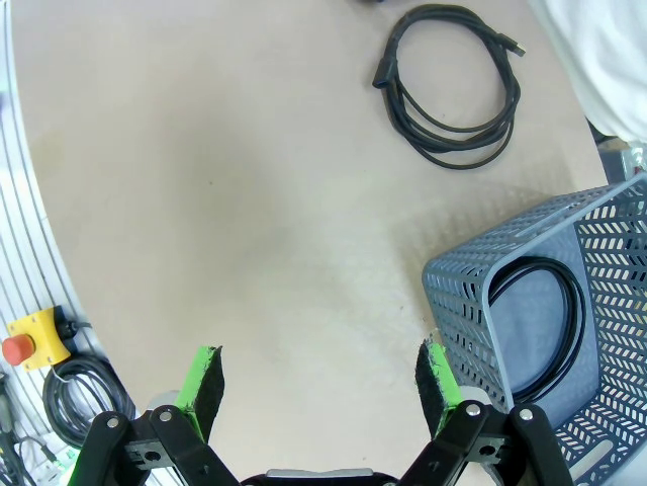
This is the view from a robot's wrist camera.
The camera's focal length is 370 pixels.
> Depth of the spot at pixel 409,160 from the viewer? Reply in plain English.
The distance from the camera to the spot at pixel 409,160 comes out to 32.4 cm.
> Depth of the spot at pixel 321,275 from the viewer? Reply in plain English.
The distance from the camera to the spot at pixel 321,275 comes out to 32.0 cm.
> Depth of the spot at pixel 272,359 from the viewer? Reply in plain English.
The distance from the camera to the spot at pixel 272,359 comes out to 31.9 cm.
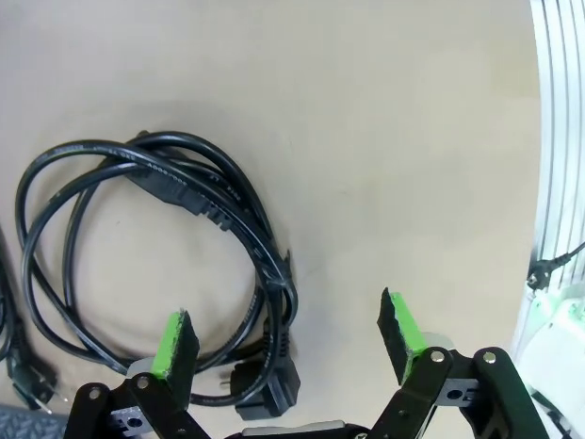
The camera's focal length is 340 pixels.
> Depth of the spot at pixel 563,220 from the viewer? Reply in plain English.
The distance from the camera to the spot at pixel 563,220 comes out to 35.7 cm.
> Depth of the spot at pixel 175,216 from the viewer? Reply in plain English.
The distance from the camera to the spot at pixel 175,216 comes out to 16.8 cm.
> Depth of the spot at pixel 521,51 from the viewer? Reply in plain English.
The distance from the camera to the spot at pixel 521,51 comes out to 15.3 cm.
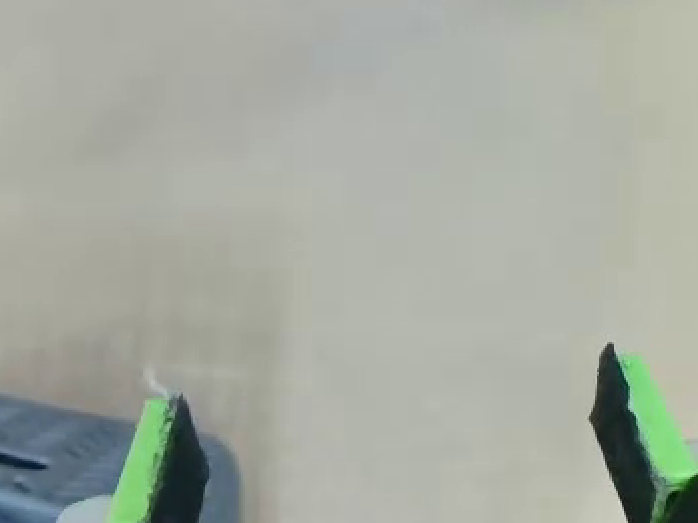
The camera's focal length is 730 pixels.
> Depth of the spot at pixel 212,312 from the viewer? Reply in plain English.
The distance from the camera to the spot at pixel 212,312 comes out to 32.6 cm.
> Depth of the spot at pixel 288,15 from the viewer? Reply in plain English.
The distance from the camera to the spot at pixel 288,15 comes out to 31.8 cm.
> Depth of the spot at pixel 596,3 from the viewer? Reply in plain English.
The distance from the camera to the spot at pixel 596,3 comes out to 31.3 cm.
